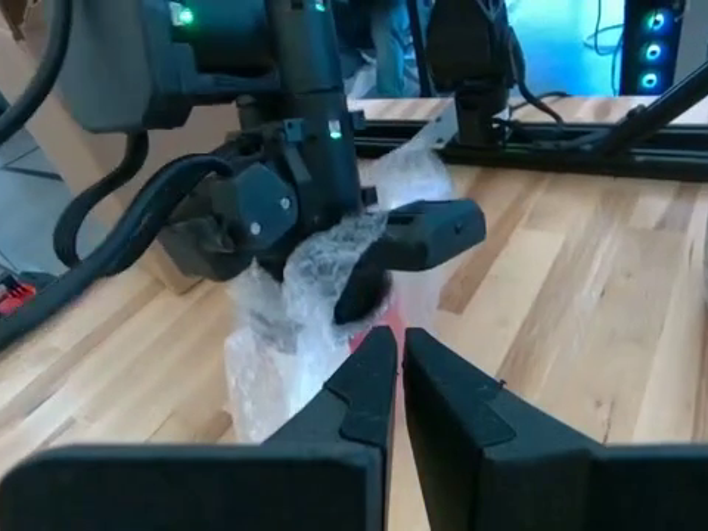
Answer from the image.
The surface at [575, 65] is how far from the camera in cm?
246.5
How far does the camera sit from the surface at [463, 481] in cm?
6.3
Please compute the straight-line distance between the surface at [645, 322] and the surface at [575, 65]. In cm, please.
257.3
